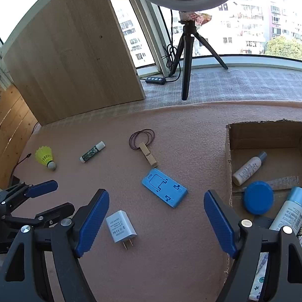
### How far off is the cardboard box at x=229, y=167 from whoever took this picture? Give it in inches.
7 in

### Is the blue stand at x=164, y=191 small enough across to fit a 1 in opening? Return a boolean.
false

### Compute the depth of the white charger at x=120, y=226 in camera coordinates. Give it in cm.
22 cm

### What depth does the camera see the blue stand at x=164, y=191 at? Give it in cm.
24 cm

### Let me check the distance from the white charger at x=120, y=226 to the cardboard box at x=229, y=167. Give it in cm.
18 cm

